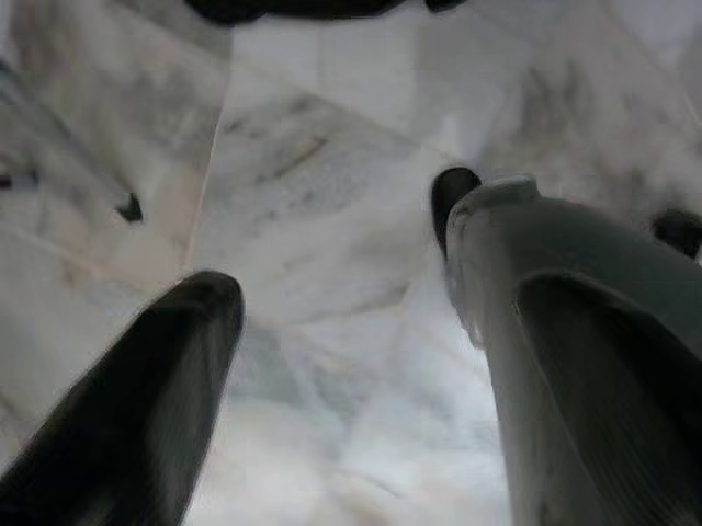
Input: Give the 3D distance separating the spot at (x=466, y=63) and the marble floor @ (x=329, y=275). Report lengths in mm. Number only.
Output: 329
Input: How far is the marble floor @ (x=329, y=275) from me, looking through this camera? Report lengths in mm. Number only.
Output: 613
Input: Nearer to camera: the spot at (x=466, y=63), or the spot at (x=529, y=315)?
Output: spot at (x=529, y=315)
Input: I want to know how far the spot at (x=421, y=283) is from the camera. Report lengths in mm. Number only.
Output: 607
Input: How far into the scene is the spot at (x=306, y=434), counting from the camera? Report lengths in mm. Number only.
Output: 651
